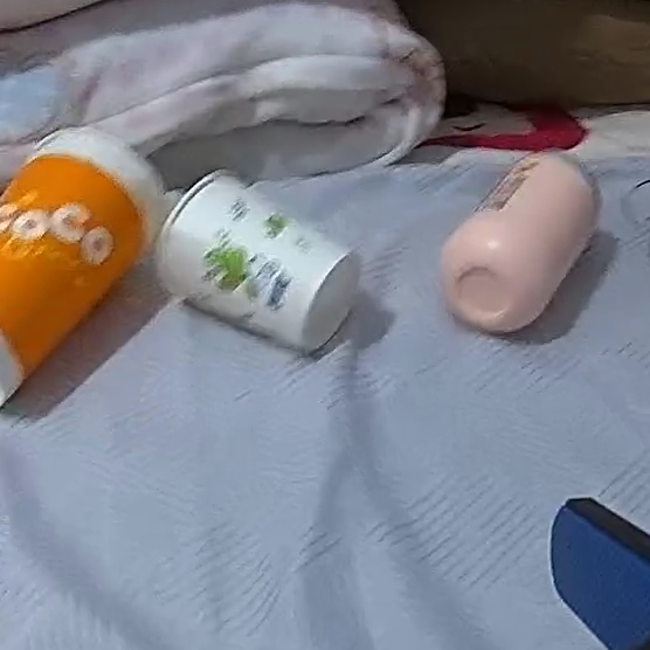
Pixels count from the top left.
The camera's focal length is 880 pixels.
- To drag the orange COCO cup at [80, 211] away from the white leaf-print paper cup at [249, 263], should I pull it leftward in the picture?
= yes
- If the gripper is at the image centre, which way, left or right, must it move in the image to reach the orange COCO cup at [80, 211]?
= left
